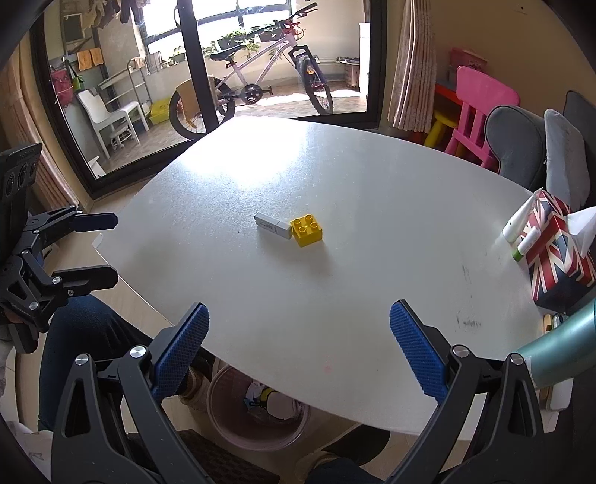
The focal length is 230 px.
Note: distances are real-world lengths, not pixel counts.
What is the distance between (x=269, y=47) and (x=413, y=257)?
1629 mm

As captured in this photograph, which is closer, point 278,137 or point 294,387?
point 294,387

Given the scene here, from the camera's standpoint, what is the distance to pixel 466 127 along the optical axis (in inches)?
31.79

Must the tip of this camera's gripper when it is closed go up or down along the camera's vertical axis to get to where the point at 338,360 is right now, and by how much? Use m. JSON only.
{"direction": "down", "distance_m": 0.081}

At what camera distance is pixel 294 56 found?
1239 millimetres

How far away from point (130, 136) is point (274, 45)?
1.924m

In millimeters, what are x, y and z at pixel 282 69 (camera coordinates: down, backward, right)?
(-2005, -2128, -176)

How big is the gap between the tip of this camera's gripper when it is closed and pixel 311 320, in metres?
0.114

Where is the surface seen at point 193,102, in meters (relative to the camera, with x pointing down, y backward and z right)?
(-0.953, -1.245, -0.714)

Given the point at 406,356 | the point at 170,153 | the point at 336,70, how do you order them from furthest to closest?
the point at 336,70 → the point at 170,153 → the point at 406,356

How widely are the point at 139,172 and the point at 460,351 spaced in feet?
5.782

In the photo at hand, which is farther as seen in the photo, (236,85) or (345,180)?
(236,85)

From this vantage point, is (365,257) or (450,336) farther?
(365,257)

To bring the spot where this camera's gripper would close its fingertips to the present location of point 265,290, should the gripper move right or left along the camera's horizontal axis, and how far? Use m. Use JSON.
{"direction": "left", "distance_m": 0.039}

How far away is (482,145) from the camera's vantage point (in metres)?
0.770

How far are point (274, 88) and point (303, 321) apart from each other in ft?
9.193

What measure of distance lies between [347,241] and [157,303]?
0.868 ft

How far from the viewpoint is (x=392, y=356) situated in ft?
0.649

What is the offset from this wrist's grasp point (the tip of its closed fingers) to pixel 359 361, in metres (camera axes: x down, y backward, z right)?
(0.083, -0.070, 0.060)

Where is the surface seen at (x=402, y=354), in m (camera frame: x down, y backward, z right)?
(0.116, -0.197, 0.107)

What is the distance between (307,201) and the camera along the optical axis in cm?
34.5

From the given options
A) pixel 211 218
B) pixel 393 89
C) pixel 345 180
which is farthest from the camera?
pixel 393 89

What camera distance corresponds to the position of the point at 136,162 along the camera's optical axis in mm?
1223

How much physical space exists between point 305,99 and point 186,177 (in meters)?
1.957

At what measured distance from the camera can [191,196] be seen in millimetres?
383

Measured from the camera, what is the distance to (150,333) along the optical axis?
0.689 meters

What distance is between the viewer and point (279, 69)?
211.6 centimetres
